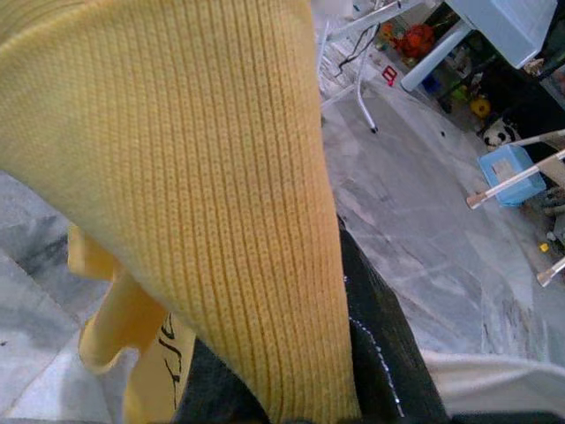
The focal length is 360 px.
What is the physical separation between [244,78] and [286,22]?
0.50 inches

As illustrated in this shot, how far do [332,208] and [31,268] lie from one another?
851 millimetres

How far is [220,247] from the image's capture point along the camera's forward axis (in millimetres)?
59

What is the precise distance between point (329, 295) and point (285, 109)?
0.032m

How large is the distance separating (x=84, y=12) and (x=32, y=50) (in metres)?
0.012

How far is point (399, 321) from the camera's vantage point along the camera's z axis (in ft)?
0.213

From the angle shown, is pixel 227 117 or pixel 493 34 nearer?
pixel 227 117

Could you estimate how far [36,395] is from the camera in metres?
0.650

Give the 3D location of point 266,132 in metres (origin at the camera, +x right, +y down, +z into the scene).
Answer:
(-0.003, -0.012, 0.060)

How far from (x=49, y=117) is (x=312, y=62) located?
0.163ft

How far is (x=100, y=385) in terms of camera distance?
0.697 metres

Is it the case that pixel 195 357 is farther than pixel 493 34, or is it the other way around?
pixel 493 34

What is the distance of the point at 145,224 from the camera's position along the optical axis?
6.0 centimetres

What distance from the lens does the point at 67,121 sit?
65 mm

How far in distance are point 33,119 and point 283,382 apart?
2.59 inches

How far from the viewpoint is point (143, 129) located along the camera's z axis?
0.061 meters

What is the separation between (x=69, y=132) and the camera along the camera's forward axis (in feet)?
0.213

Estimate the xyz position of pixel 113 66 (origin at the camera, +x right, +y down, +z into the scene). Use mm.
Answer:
(-29, -24, 62)

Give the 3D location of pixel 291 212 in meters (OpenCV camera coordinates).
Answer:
(0.002, 0.001, 0.060)

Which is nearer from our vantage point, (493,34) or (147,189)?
(147,189)

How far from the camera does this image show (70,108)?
0.064 metres
